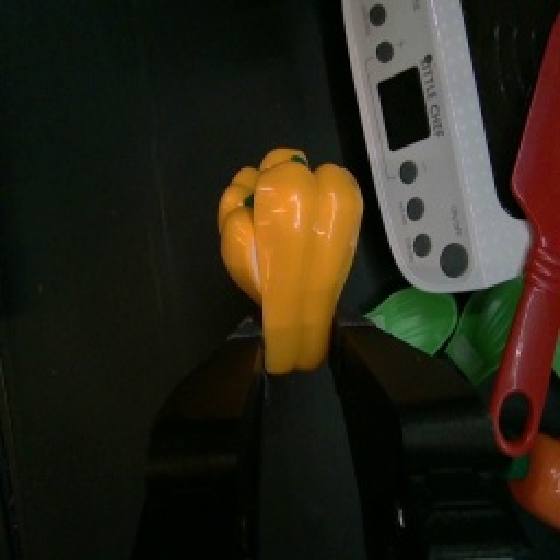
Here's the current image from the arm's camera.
distant one of the spot at (121, 324), the spot at (537, 202): The spot at (121, 324).
est. distance the spot at (16, 44) to the spot at (5, 202): 70 mm.
camera depth of the spot at (88, 263): 196 mm.
Euclidean the spot at (88, 263)–the spot at (176, 165): 66 mm.
the spot at (176, 165) depth (from camera): 200 mm.
distance camera to the spot at (5, 202): 196 mm.
depth to the spot at (16, 44): 199 mm.
the spot at (537, 202) → the spot at (121, 324) length: 222 mm.
